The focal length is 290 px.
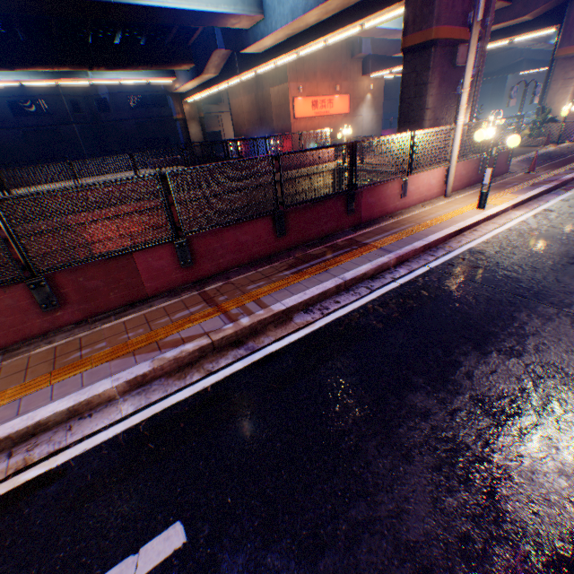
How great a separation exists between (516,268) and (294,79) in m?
26.1

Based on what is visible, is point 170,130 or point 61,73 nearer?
point 61,73

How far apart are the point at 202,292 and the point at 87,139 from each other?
149ft

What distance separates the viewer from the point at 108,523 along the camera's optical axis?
2.57 metres

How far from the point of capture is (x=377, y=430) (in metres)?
3.09

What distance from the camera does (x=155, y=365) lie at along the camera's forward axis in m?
4.02

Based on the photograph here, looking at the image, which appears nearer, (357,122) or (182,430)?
(182,430)

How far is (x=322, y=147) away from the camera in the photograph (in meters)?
6.52

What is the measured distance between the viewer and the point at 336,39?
14.1 metres

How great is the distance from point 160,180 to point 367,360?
4430 millimetres

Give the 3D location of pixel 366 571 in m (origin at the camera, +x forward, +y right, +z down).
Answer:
(2.13, 0.59, 2.12)

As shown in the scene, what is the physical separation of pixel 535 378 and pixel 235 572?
378cm

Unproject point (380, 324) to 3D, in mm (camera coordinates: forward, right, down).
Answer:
(4668, 1524, 605)

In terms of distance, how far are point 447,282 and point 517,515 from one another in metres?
3.97

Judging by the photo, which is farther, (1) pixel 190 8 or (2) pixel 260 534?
(1) pixel 190 8

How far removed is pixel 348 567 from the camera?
2.16 metres

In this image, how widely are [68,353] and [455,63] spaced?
1418 cm

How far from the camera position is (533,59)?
39562 millimetres

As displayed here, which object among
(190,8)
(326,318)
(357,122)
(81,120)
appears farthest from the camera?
(81,120)

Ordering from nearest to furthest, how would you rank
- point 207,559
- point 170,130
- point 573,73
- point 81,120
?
point 207,559 < point 573,73 < point 81,120 < point 170,130

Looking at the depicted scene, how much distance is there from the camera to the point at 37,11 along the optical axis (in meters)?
11.7

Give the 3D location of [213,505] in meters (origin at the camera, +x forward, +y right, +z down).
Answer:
(2.62, -0.67, 1.99)

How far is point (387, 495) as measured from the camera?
2.55 m
